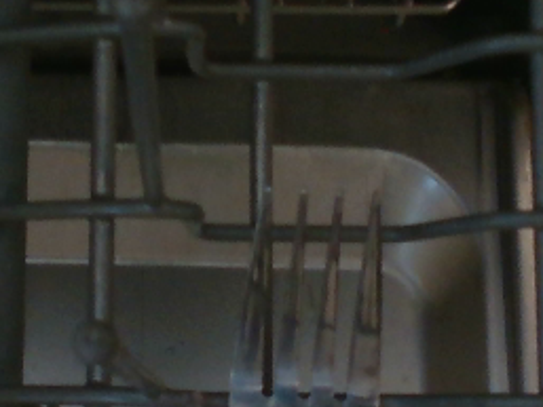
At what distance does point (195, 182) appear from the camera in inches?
25.27

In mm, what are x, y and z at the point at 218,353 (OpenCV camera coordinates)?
(-27, 76, 648)

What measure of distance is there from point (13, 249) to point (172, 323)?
418 mm

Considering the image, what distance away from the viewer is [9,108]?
239 millimetres

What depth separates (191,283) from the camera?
653 millimetres

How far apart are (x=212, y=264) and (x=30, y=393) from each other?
432mm

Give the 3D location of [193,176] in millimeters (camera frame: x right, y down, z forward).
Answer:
(-39, -14, 642)

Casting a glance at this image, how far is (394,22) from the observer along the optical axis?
2.080 feet

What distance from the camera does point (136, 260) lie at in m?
0.654

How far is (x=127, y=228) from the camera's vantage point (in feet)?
2.154

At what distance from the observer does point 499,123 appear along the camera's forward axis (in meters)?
0.639

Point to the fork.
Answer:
(303, 389)

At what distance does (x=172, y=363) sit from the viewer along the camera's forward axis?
0.647 m
